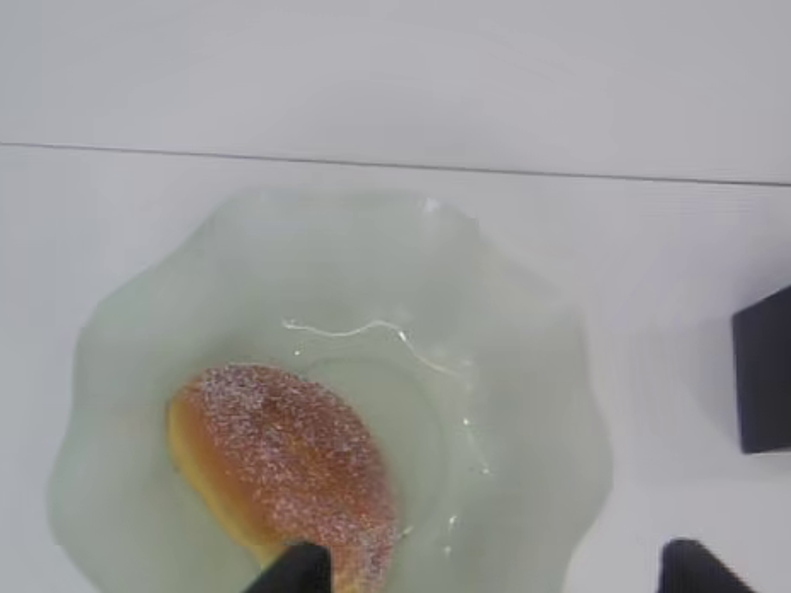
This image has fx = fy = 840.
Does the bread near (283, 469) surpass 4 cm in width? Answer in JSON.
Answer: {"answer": true}
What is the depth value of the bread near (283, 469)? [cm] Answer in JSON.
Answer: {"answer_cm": 31.3}
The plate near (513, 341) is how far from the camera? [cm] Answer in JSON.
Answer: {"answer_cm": 37.1}
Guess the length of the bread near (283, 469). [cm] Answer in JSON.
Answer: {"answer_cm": 10.6}
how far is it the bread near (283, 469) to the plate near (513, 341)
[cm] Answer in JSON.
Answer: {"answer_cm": 11.7}
